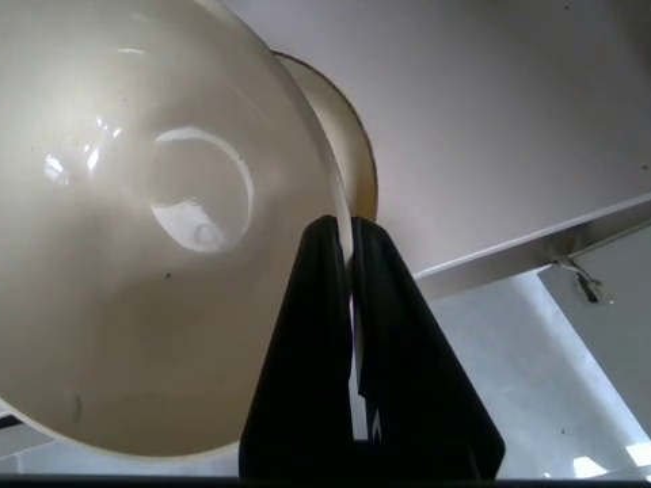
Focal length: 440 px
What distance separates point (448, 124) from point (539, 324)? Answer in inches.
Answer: approximately 16.2 in
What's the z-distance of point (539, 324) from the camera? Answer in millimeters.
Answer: approximately 570 mm
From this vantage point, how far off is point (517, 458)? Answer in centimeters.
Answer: approximately 55.6 cm
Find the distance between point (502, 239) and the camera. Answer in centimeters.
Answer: approximately 23.5 cm
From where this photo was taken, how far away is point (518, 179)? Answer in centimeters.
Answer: approximately 23.7 cm
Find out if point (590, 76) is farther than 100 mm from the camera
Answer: yes
